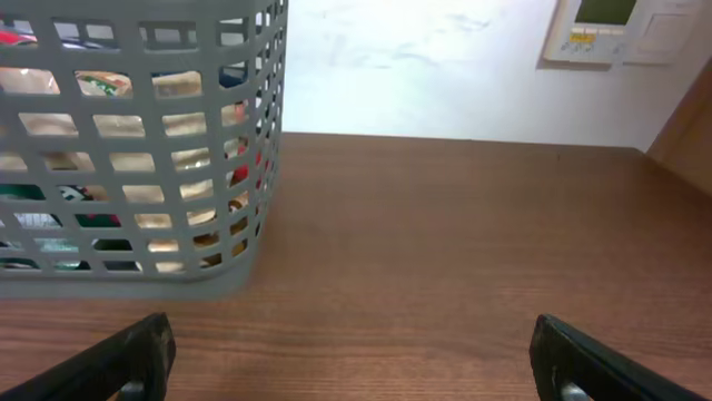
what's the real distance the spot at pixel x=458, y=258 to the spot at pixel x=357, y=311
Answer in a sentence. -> I get 5.0 inches.
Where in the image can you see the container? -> x=132, y=145
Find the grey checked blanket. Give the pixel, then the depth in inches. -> I don't see any grey checked blanket in this image.
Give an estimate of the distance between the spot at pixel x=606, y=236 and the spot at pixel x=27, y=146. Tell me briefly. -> ~20.8 inches
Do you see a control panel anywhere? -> yes
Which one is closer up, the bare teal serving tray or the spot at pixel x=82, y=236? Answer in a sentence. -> I don't see any bare teal serving tray in this image.
